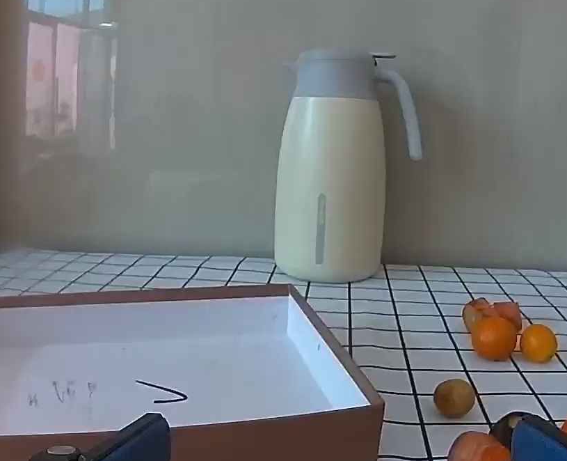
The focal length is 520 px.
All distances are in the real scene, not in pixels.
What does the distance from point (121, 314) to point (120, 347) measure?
0.03 meters

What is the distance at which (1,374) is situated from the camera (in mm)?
363

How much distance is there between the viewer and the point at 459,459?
0.26 meters

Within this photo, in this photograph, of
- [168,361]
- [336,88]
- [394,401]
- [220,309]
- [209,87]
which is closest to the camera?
[394,401]

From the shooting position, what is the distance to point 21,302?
414 mm

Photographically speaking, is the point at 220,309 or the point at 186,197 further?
the point at 186,197

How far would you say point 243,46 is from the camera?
0.70 meters

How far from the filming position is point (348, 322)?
0.50 meters

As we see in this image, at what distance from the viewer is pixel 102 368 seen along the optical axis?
1.273ft

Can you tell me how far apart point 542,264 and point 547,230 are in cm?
5.2

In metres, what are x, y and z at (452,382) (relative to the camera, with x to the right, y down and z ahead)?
(0.115, 0.103, 0.331)

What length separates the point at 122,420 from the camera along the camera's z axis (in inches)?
12.42

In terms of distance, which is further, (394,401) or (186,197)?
(186,197)

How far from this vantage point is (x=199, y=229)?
74.7 centimetres

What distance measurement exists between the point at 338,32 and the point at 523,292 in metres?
0.42

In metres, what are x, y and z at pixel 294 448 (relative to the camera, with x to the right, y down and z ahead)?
(0.004, 0.113, 0.255)

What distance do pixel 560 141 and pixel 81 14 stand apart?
0.73 metres

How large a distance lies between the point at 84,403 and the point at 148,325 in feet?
0.37

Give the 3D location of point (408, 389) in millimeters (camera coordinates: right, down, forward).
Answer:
(93, 119, 370)

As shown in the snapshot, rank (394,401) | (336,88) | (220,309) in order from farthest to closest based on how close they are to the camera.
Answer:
(336,88) > (220,309) > (394,401)

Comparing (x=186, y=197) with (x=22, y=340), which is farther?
(x=186, y=197)

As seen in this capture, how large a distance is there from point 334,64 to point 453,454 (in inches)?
17.78

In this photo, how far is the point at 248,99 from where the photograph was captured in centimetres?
70.8
